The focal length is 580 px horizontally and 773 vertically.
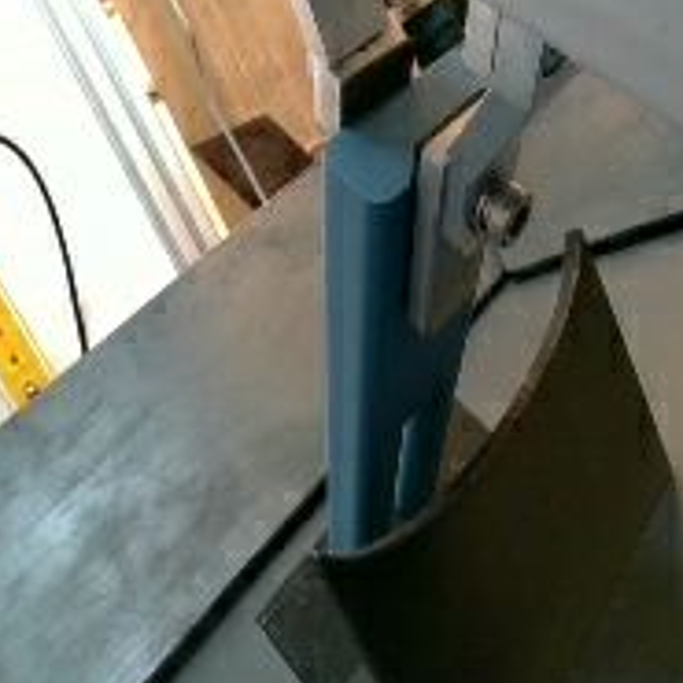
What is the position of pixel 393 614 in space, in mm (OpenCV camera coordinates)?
(13, 51, 140)

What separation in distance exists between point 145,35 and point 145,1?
12.7 centimetres

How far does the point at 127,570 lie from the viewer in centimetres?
35.5

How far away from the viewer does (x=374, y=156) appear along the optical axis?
118 mm

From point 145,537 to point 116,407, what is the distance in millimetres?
89

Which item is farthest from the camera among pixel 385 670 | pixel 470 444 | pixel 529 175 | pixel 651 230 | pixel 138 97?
pixel 138 97

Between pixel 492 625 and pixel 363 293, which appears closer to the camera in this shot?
pixel 363 293

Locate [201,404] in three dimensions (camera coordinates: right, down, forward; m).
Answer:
(-0.101, 0.034, 0.420)

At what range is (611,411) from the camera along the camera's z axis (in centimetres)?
18.6

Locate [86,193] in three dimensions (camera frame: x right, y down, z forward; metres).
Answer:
(-0.237, -0.103, 0.549)

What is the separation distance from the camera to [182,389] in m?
0.43

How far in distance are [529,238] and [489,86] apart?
351 millimetres

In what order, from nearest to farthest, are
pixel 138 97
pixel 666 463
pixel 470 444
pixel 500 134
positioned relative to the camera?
1. pixel 500 134
2. pixel 666 463
3. pixel 470 444
4. pixel 138 97

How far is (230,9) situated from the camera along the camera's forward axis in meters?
3.10

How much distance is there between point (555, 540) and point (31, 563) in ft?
1.07

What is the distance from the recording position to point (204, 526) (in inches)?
14.48

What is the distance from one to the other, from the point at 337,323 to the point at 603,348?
0.329 ft

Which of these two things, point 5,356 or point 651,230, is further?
point 5,356

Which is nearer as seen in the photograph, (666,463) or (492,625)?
(492,625)

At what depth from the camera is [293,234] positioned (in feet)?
1.68

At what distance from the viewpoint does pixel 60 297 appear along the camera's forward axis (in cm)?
53.6

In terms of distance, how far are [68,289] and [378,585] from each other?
0.48 metres

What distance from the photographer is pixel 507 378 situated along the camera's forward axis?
1.123 feet
